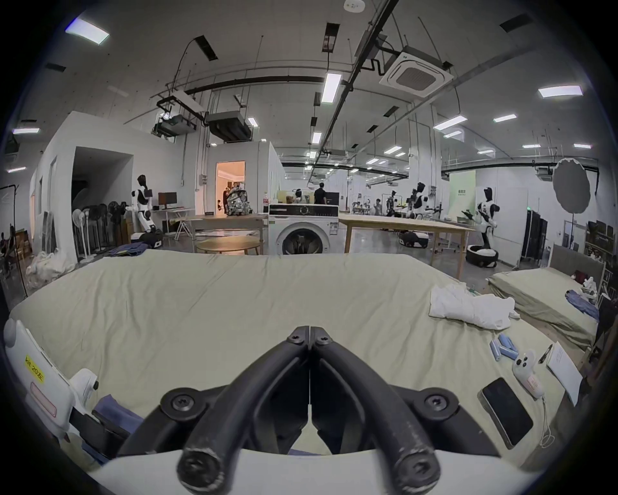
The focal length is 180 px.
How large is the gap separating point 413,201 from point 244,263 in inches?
174.48

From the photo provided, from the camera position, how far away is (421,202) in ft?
11.999

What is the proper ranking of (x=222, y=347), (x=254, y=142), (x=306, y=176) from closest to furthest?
(x=222, y=347) → (x=254, y=142) → (x=306, y=176)

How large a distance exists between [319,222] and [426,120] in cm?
724.5

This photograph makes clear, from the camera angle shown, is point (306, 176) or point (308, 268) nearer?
point (308, 268)

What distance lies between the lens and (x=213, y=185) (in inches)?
231.62

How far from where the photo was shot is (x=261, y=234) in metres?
1.751

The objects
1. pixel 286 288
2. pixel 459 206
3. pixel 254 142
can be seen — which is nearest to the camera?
pixel 286 288

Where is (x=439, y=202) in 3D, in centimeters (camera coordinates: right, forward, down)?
(477.9, 546.0, -163.1)

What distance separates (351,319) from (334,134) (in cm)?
972.6

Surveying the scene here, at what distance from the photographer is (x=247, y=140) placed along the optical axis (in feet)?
18.621

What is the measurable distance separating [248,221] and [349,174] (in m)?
7.240

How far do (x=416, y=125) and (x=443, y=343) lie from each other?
7.675 meters

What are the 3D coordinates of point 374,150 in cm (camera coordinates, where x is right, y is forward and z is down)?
(309.4, 757.2, -457.7)

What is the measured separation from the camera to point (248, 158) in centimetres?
579.5

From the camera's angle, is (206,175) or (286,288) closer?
(286,288)

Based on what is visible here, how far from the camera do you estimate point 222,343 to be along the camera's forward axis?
33.9cm

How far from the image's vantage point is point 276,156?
7257 millimetres

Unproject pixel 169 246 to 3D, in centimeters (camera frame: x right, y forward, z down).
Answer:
(-310.4, 330.4, -2.0)

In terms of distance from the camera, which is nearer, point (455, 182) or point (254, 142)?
point (455, 182)

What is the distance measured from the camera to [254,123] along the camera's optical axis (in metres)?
7.219

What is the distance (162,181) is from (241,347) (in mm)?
6337

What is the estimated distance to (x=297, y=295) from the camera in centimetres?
57.0
